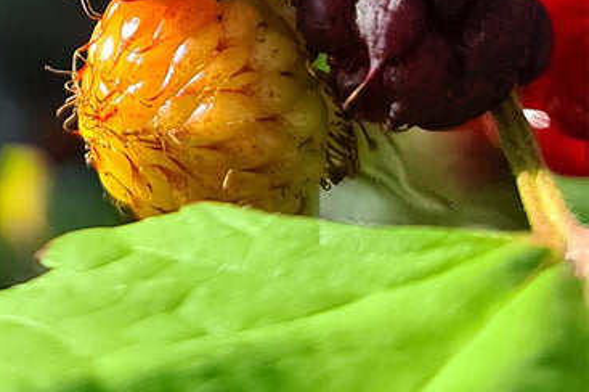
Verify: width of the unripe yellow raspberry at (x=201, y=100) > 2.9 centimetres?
no
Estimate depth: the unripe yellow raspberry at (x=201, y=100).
The depth is 11.0 centimetres.
